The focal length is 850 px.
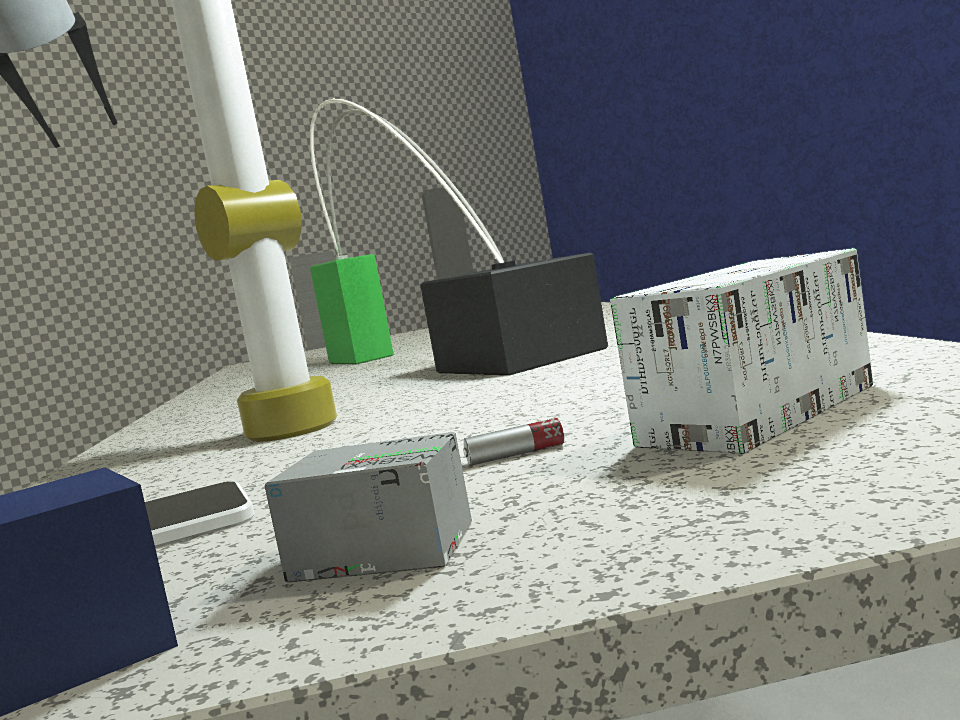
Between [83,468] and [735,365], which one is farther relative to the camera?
[83,468]

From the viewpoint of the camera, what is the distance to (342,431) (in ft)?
1.96

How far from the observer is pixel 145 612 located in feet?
0.86

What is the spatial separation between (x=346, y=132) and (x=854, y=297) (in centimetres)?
410.2

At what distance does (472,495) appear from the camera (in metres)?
0.38

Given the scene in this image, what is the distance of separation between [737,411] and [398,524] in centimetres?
15.7

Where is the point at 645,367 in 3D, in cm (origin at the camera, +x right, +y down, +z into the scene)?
(7.6, 0.3, 39.3)

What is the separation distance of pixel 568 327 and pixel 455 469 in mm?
443

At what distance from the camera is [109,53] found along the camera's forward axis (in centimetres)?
363.9

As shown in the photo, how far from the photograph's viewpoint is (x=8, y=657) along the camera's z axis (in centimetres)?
24.0

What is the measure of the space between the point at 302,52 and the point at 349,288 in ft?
11.44

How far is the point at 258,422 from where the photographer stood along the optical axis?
1.993 ft

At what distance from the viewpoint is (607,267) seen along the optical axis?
4.73 meters

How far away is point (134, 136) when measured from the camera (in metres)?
3.70

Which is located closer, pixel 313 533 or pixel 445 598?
pixel 445 598

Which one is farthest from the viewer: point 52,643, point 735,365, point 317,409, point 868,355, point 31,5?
point 31,5

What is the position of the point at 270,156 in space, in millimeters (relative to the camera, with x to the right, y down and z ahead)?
(-996, -967, 4055)
